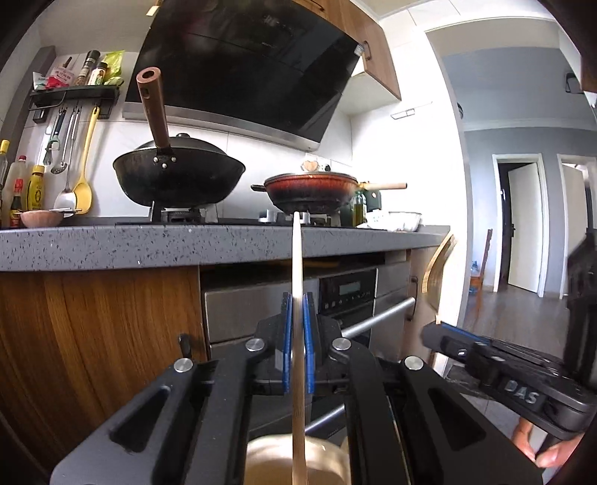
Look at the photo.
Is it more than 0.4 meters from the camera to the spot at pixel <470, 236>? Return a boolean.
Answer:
True
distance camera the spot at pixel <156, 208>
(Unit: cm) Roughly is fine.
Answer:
Its depth is about 43 centimeters.
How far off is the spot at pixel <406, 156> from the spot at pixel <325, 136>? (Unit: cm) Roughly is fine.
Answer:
Roughly 45 centimeters.
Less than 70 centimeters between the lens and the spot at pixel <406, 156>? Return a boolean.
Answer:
False
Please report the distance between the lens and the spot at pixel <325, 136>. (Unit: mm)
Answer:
The depth is 1166 millimeters.
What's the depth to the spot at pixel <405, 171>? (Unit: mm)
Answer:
1041 millimeters or so.
